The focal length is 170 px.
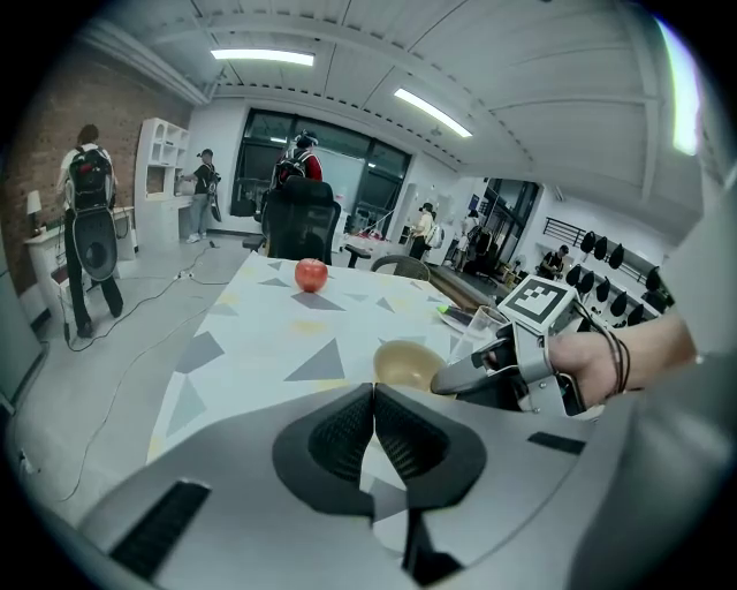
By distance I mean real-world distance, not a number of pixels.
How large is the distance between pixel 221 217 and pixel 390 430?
13.613 feet

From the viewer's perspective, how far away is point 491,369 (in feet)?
0.483

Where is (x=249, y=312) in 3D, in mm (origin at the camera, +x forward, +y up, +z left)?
(278, -28, 223)

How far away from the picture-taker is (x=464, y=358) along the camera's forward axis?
0.173 m

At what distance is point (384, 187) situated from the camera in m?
3.492

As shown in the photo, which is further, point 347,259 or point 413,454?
point 347,259

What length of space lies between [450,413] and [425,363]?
0.195 meters

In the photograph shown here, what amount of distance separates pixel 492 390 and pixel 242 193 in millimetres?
4338

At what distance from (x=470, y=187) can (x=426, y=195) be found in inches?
62.36

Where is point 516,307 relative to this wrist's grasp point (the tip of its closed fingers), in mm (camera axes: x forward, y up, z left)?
(48, 43, -149)

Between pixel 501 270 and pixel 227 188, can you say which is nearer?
pixel 227 188

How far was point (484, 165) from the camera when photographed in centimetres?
279.4

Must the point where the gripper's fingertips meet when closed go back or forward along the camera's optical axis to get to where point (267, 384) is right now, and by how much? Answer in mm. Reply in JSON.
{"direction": "forward", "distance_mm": 74}

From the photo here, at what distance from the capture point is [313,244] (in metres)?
1.159

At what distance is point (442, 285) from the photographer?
3407 millimetres

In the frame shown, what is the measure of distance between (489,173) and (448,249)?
1.968 metres

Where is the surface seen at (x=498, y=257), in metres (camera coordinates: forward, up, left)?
(4.448, 1.195, -3.742)

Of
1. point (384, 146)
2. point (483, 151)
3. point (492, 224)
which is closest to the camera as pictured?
point (483, 151)

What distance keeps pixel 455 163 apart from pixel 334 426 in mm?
4933

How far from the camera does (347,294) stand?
0.451 meters

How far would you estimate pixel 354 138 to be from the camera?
9.287ft

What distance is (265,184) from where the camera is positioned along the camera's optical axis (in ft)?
9.191

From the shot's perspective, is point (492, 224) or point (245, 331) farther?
point (492, 224)

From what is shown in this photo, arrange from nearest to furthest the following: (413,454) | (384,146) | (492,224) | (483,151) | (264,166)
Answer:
(413,454)
(483,151)
(264,166)
(384,146)
(492,224)

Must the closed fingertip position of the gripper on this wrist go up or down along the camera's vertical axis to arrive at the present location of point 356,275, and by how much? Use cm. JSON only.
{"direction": "up", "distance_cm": 12.7}

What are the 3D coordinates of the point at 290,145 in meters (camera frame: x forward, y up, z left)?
(2.582, 2.976, 1.584)

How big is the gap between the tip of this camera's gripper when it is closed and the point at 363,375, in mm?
149
